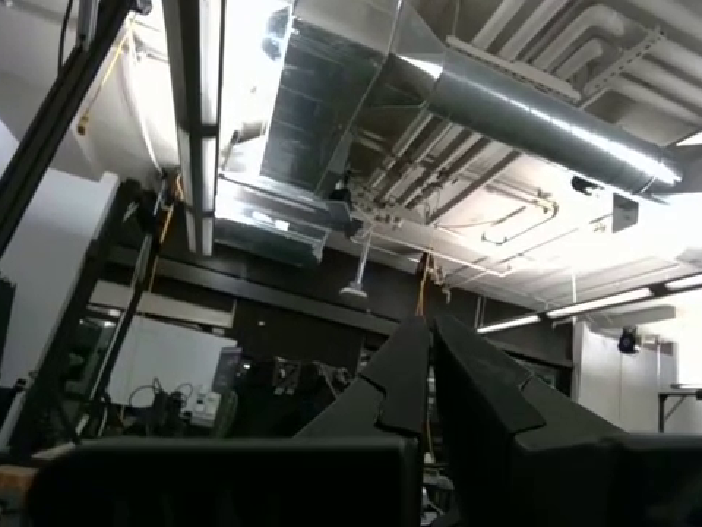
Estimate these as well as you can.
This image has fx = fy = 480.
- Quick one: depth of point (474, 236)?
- Somewhere near 4066 mm.
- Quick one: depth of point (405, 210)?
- Somewhere near 3944 mm.
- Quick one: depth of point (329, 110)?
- Somewhere near 2483 mm.
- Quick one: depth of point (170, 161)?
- Somewhere near 3751 mm.
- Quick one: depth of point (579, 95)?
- Somewhere near 2282 mm.
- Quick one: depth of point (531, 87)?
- Somewhere near 2144 mm.
